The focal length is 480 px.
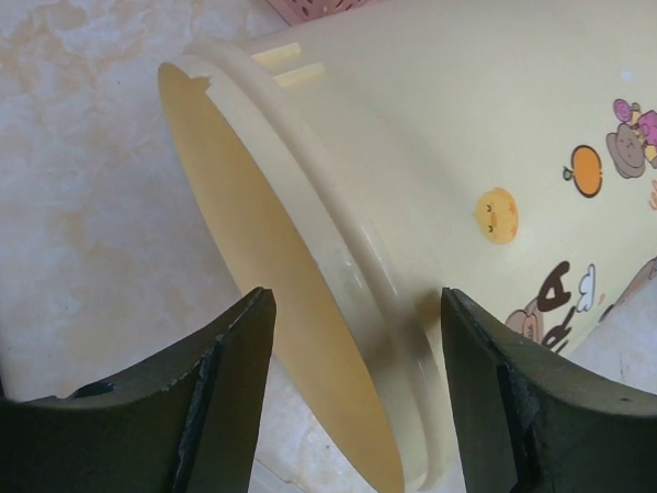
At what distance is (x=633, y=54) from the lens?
19.4cm

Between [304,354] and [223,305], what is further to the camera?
[223,305]

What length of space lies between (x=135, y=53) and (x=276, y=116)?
0.290 meters

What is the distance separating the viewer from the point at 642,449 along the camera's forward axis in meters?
0.046

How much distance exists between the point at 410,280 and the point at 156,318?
0.847 ft

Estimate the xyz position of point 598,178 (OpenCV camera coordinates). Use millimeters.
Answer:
(105, -26, 176)

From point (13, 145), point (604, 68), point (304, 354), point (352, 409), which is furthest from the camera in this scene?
point (13, 145)

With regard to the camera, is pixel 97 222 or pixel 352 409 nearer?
pixel 352 409

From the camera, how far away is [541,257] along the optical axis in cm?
16.6

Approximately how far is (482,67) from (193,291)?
26.0cm

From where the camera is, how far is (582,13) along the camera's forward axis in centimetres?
19.6

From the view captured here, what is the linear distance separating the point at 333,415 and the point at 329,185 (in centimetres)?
15.3

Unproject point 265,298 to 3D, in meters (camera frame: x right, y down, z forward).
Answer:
(-0.017, 0.015, 0.136)

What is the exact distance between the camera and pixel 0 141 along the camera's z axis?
13.62 inches

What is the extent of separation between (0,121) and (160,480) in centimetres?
37.0

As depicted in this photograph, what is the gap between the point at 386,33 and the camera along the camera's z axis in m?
0.173

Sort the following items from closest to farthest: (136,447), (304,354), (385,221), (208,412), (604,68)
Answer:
(136,447) < (208,412) < (385,221) < (604,68) < (304,354)

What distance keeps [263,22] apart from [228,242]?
22.3 centimetres

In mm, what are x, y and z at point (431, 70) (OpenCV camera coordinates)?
(37, -62, 166)

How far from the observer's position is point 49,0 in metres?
0.366

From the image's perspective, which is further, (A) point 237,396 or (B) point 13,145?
(B) point 13,145

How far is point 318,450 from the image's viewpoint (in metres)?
0.354

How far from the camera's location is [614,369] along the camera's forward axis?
1.338ft
